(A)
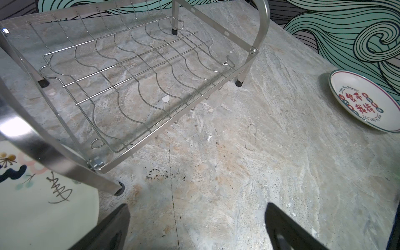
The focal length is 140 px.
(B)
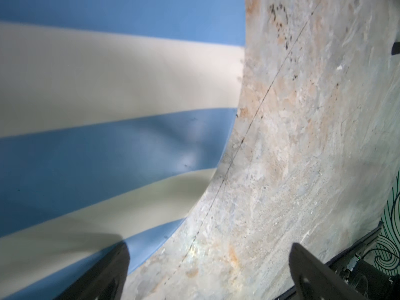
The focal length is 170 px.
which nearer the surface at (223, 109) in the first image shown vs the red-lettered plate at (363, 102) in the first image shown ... surface at (223, 109) in the first image shown
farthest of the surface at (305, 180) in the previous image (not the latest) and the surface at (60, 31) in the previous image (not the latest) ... surface at (60, 31) in the previous image (not the latest)
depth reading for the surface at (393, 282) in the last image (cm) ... 31
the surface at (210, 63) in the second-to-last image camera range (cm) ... 35
